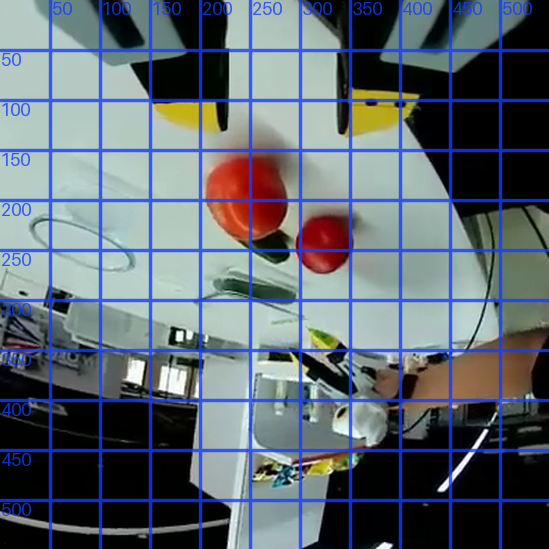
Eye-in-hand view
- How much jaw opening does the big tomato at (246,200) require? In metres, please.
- It measures about 0.072 metres.
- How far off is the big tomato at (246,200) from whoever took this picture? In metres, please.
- About 0.240 metres from the camera.
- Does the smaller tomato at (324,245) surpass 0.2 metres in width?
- Nope.
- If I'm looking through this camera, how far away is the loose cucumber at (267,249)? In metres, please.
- Maybe 0.386 metres.
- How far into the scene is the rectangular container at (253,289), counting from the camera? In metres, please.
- That's 0.545 metres.
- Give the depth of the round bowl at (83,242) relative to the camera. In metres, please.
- Looks like 0.409 metres.
